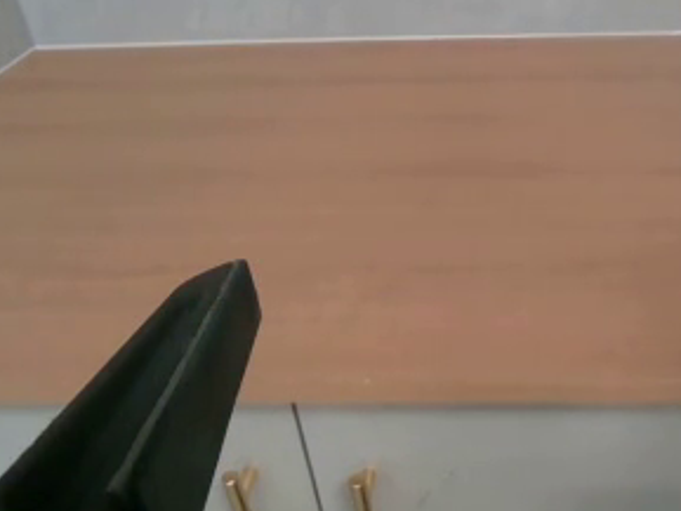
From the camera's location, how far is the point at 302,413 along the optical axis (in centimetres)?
46.1

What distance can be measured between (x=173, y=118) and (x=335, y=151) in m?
0.185

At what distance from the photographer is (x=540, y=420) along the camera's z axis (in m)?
0.433

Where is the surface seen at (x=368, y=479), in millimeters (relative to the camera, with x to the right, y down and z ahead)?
(19, 142, 482)

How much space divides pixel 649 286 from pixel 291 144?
1.170ft

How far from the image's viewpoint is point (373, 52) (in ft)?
2.938

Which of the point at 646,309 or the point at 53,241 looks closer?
the point at 646,309

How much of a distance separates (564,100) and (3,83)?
0.597m

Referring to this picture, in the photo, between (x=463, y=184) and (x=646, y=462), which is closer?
(x=646, y=462)

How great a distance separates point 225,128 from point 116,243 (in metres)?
0.200

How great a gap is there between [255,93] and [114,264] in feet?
1.025

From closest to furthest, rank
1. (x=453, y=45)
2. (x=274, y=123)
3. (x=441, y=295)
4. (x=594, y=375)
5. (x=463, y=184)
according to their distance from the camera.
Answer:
(x=594, y=375)
(x=441, y=295)
(x=463, y=184)
(x=274, y=123)
(x=453, y=45)

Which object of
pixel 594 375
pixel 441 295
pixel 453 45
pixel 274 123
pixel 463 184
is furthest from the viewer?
pixel 453 45

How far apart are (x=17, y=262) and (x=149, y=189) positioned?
11.8cm

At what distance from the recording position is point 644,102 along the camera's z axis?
702mm

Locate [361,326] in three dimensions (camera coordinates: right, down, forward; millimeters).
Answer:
(15, 43, 473)

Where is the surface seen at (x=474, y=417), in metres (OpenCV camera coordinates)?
(0.079, 0.095, 0.440)

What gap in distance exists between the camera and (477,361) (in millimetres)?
431

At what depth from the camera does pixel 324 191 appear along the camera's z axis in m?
0.622

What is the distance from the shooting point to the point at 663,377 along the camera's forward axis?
15.62 inches

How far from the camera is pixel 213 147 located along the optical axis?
71.8cm

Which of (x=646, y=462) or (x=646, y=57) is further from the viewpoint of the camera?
(x=646, y=57)

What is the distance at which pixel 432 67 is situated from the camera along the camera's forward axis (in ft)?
2.734
